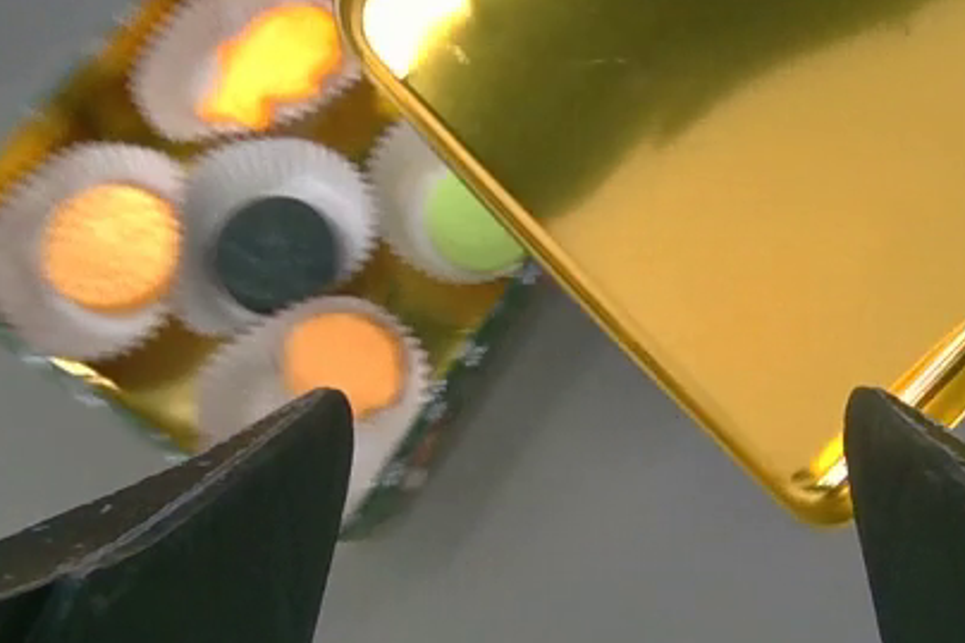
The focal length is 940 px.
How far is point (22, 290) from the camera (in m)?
0.32
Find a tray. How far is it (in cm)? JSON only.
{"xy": [827, 118], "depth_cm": 22.6}
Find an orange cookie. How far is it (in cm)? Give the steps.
Location: (111, 237)
Edge pixels: (41, 248), (177, 248)
Span in the image = 177 - 41 = 136 px
Physical span ≈ 4.8 cm
Depth = focal length * physical span / span in the image = 940 * 4.8 / 136 = 33.2 cm
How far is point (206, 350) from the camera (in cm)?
32.2
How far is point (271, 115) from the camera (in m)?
0.35
